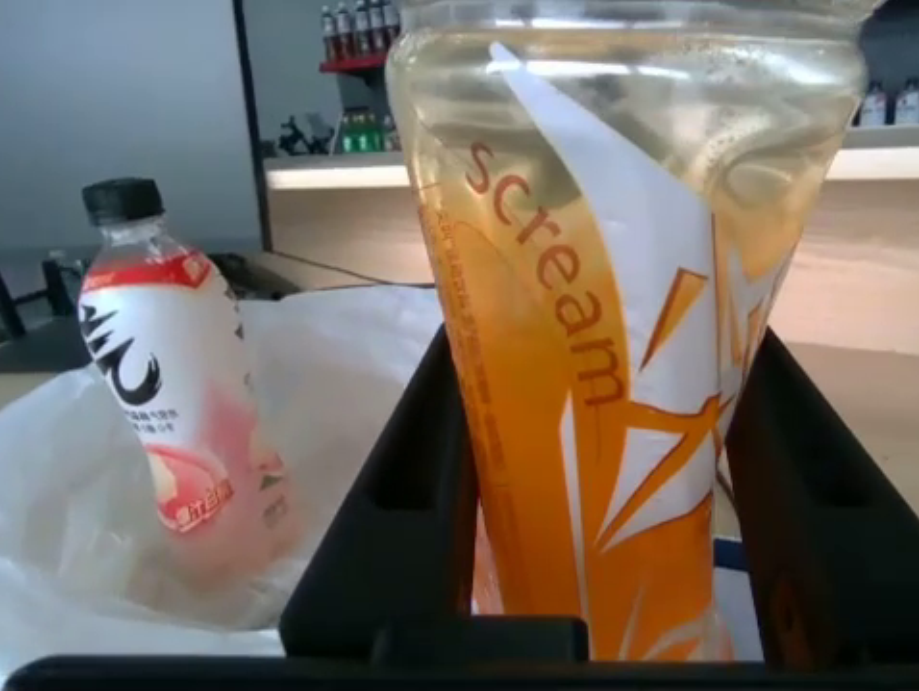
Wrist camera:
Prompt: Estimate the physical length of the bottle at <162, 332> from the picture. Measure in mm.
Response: 211 mm.

